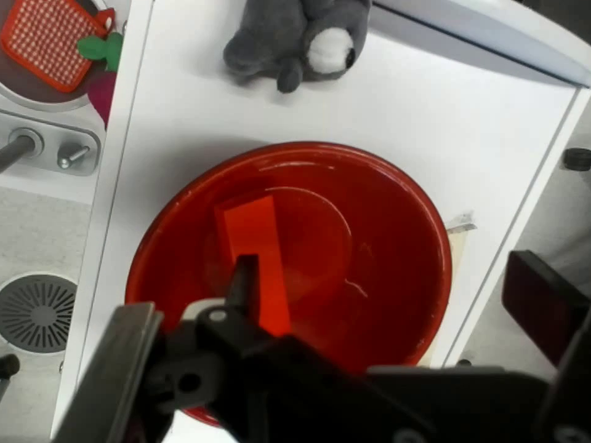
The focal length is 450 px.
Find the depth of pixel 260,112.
0.233 meters or so.
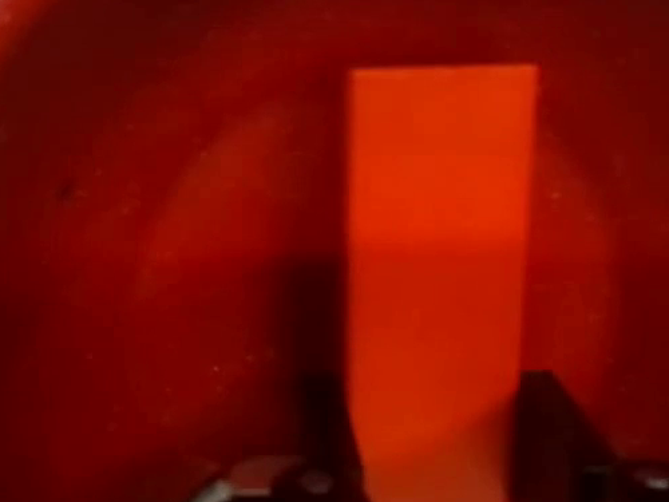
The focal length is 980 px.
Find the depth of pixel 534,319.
0.169 meters or so.
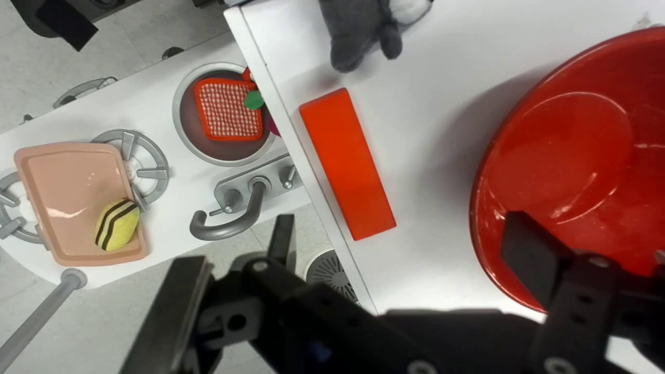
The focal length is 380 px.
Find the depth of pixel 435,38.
0.212 meters or so.
